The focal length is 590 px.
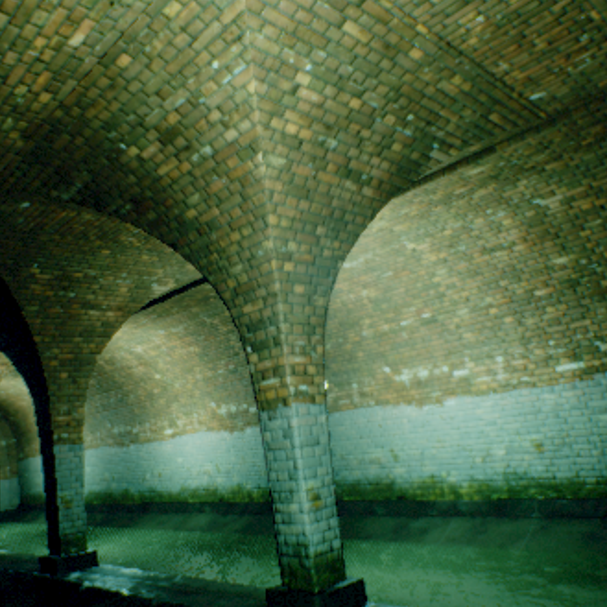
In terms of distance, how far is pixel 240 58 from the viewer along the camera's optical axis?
13.6 feet

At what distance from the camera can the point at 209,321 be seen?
12.3 metres

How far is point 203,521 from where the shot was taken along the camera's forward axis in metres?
13.2

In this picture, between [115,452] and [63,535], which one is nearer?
[63,535]

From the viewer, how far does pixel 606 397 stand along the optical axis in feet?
26.8

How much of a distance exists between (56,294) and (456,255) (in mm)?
5836

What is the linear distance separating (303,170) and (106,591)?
5.43 meters

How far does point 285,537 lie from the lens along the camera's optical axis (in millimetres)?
5172

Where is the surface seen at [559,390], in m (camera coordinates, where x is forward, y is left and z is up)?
(8.57, -3.59, -1.26)

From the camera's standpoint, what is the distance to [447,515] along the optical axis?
31.1 ft

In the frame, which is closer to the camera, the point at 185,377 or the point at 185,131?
the point at 185,131

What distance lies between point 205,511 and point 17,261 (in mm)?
8377

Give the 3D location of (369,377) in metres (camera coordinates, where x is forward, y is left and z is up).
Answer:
(10.75, -1.16, -1.37)

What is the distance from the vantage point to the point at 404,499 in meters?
10.1

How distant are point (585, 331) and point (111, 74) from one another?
692cm

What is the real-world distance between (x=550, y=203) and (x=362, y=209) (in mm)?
3310

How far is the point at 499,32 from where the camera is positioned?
4738 millimetres

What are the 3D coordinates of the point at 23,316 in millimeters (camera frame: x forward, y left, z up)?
(8062, 3973, -201)

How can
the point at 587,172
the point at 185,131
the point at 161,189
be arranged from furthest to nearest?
the point at 587,172 > the point at 161,189 > the point at 185,131

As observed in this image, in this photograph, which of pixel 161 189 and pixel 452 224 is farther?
pixel 452 224

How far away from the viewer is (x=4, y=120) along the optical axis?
4616 mm

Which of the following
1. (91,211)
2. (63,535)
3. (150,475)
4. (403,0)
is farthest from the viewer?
(150,475)

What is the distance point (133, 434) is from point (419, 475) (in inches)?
360
